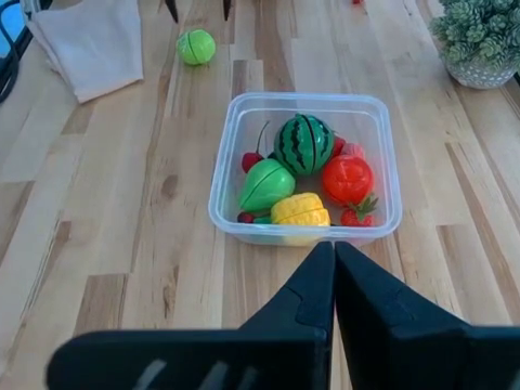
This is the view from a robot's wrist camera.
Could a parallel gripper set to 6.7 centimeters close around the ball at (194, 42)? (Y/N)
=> Y.
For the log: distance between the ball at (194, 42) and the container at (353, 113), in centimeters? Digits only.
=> 25.8
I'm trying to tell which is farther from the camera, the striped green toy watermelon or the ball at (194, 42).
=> ball
